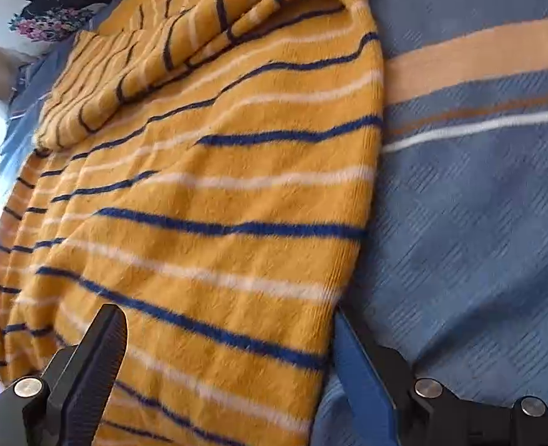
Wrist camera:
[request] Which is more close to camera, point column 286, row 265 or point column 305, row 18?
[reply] point column 286, row 265
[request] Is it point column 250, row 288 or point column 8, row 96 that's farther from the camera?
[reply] point column 8, row 96
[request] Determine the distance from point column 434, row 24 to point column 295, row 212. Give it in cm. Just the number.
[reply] 9.9
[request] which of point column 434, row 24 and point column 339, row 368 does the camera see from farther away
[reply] point column 434, row 24
